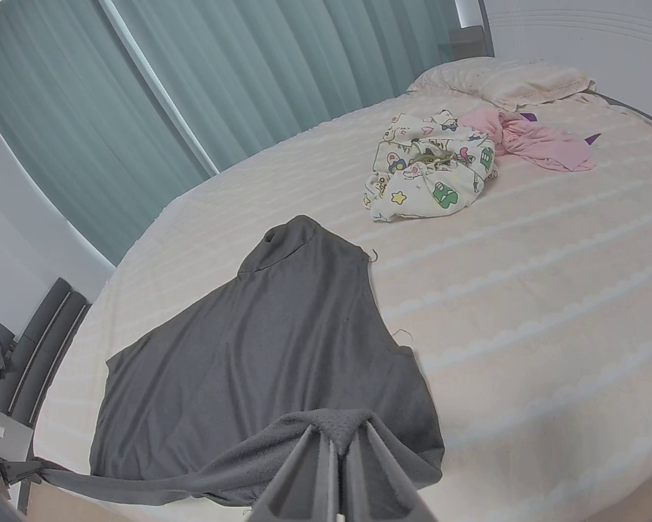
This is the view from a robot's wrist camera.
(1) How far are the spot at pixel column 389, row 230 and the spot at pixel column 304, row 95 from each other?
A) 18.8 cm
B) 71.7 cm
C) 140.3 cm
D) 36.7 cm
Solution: C) 140.3 cm
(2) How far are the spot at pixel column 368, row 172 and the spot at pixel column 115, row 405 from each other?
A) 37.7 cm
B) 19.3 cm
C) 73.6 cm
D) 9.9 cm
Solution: C) 73.6 cm
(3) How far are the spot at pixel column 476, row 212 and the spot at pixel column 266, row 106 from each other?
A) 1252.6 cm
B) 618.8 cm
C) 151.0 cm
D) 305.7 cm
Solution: C) 151.0 cm
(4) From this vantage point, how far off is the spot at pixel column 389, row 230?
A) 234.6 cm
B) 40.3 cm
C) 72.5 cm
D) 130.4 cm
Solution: B) 40.3 cm
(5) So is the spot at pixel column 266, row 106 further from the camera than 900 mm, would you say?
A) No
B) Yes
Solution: B) Yes
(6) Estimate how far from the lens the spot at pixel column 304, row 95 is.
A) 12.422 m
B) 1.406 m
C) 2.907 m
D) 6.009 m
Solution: B) 1.406 m
